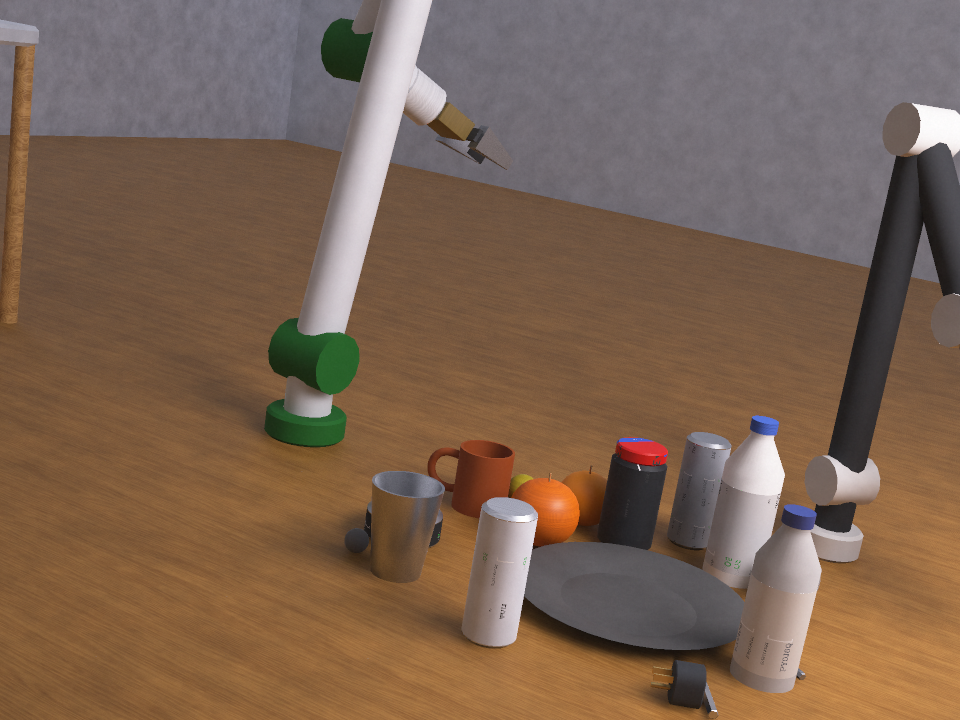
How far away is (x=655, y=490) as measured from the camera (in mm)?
1432

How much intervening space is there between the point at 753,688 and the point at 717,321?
71.39 inches

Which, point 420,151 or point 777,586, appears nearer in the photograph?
point 777,586

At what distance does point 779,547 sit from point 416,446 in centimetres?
66.3

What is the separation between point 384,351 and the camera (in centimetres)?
217.6

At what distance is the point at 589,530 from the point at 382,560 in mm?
325

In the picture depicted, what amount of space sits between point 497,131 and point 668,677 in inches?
157.07

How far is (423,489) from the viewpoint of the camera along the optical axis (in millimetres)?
1312

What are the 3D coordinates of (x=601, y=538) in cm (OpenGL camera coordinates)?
(14.2, -20.8, -145.9)

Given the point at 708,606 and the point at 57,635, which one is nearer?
the point at 57,635

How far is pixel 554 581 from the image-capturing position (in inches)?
52.21

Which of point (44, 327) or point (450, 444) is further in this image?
point (44, 327)

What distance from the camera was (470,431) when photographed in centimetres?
180.9

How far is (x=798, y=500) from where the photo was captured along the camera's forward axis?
1736mm

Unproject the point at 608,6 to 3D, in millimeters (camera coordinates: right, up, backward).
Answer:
(475, 1306, -4626)

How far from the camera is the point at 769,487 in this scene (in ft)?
4.51

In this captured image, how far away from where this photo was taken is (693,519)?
4.856ft
